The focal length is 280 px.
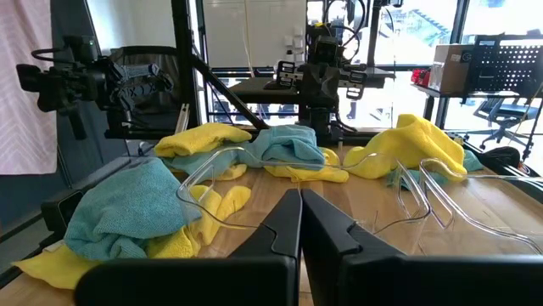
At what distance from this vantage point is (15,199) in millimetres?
1721

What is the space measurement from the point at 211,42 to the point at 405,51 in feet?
6.790

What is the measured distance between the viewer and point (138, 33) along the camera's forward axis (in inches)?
99.41

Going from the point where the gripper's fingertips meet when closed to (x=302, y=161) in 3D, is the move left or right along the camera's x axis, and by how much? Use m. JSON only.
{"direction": "right", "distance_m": 0.041}

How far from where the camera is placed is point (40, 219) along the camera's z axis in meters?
1.782

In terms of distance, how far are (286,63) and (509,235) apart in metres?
0.474

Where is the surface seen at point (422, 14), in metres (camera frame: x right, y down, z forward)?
(1.475, -1.411, 2.748)

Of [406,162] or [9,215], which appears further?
[9,215]

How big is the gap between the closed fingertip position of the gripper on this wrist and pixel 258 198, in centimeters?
37.7

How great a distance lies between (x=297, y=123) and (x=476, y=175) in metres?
0.431

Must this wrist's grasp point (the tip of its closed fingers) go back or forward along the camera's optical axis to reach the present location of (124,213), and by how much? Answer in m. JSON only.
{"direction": "forward", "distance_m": 0.204}

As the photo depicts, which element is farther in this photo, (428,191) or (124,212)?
(428,191)

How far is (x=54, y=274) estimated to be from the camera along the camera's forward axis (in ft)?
1.021

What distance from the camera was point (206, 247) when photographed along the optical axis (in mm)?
361

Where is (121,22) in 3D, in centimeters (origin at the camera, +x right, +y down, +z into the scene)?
(-131.4, -112.1, 232.4)

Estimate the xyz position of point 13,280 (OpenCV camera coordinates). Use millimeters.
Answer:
(-299, 144, 312)

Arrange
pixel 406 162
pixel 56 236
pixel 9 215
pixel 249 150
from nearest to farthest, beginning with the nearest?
1. pixel 56 236
2. pixel 406 162
3. pixel 249 150
4. pixel 9 215

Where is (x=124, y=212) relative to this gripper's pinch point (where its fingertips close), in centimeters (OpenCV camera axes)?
(-18.4, 4.9, 20.5)

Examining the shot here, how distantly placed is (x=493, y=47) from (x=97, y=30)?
292.2 centimetres

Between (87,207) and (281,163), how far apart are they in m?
0.324

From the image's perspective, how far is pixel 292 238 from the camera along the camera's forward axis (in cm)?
6.6

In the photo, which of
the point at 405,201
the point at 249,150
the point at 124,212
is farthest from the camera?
the point at 249,150

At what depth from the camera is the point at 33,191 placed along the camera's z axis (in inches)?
72.34

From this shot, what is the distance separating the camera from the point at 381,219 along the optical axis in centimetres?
41.8

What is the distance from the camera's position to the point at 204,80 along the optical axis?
772 mm

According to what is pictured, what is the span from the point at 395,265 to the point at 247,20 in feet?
10.347

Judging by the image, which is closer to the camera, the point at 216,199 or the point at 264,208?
the point at 216,199
